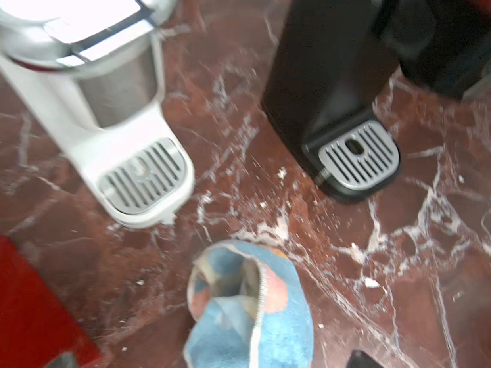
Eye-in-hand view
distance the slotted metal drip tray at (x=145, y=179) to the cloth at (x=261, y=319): 19.9 centimeters
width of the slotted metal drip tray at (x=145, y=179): 6.6 centimeters
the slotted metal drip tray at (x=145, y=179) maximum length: 9.8 centimeters
